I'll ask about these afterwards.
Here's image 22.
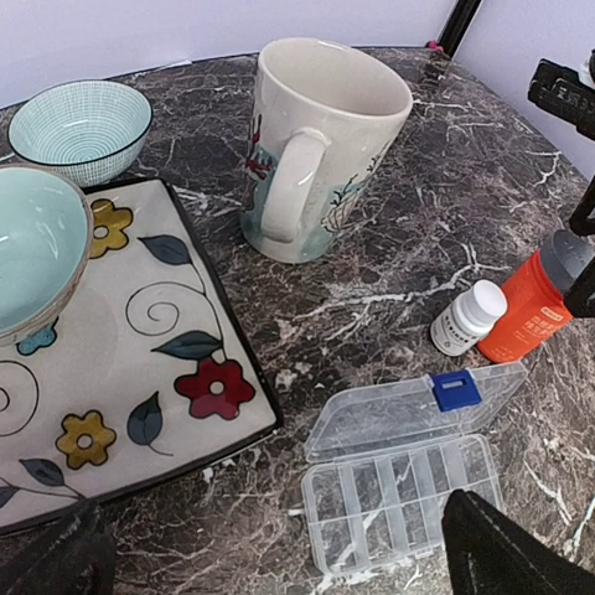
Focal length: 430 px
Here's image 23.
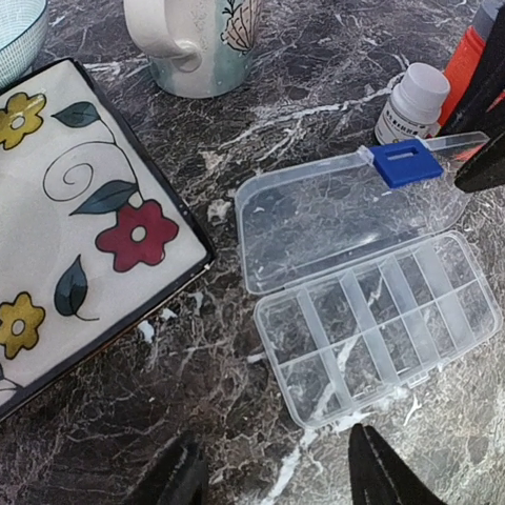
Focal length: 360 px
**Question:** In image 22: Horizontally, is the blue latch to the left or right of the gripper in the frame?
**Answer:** Right.

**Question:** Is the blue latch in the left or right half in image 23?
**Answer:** Right.

